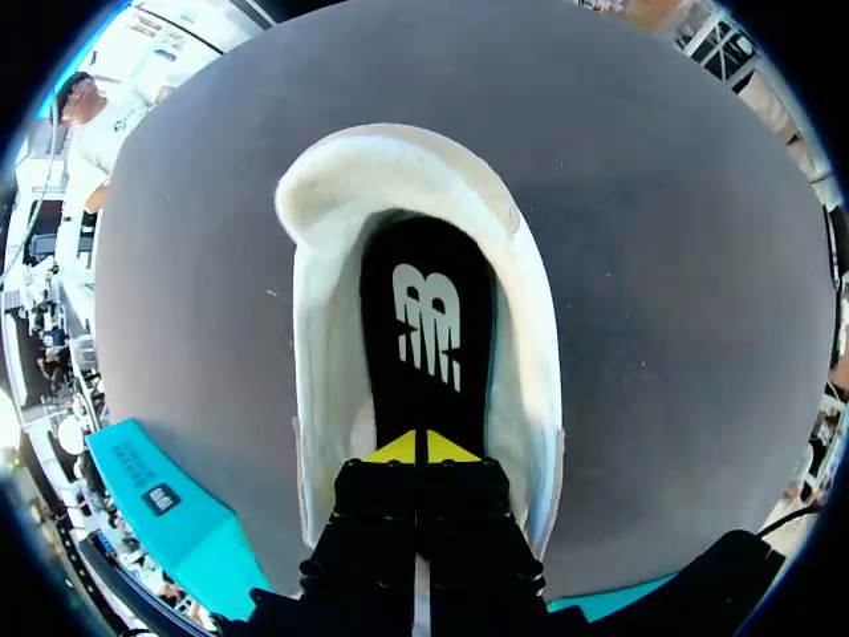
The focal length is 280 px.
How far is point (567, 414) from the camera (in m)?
0.154
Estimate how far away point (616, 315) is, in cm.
14.1
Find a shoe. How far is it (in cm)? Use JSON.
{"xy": [426, 325], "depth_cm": 12.1}
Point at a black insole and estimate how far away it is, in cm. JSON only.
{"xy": [426, 279], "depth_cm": 11.8}
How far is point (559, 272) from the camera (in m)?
0.146
